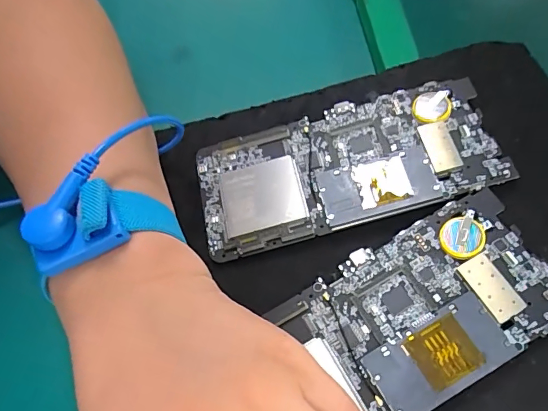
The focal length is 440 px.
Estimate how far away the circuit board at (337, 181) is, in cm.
22.8
